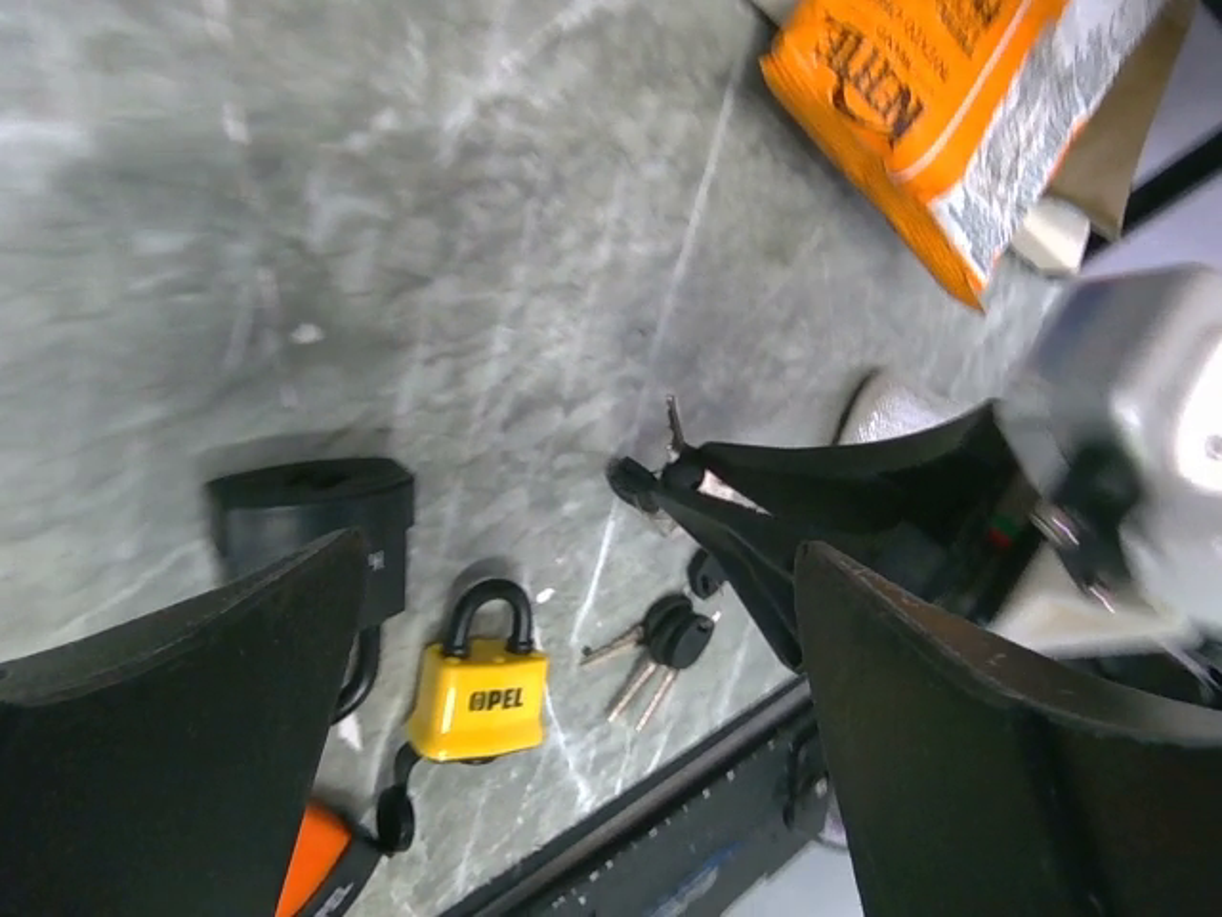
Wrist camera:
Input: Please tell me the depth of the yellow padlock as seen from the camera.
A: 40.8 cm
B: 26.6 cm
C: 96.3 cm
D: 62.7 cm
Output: B
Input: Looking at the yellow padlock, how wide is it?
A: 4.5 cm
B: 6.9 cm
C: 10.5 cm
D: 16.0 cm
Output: A
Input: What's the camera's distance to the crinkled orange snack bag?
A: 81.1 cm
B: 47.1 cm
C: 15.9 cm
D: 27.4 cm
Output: D
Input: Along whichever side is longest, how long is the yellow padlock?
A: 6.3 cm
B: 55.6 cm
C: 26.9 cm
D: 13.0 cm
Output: A
